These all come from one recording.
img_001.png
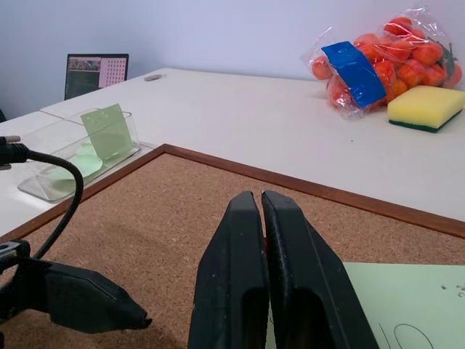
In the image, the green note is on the left.
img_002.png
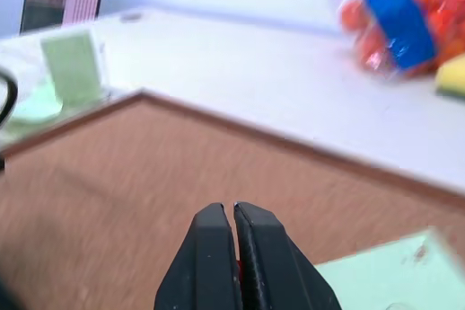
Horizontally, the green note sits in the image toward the left.
